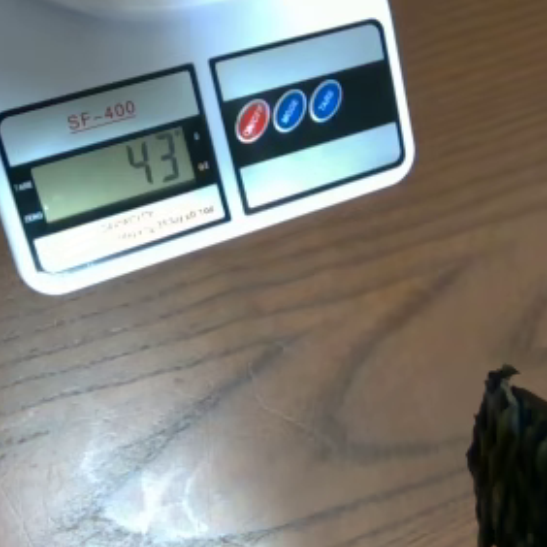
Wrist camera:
From what you can see, is the display too wide to fit between fingers opened to 31 mm? Return a boolean.
Answer: False
vertically in the picture, does the display go down or up to reach the scale at pixel x=179, y=72?
Answer: Up.
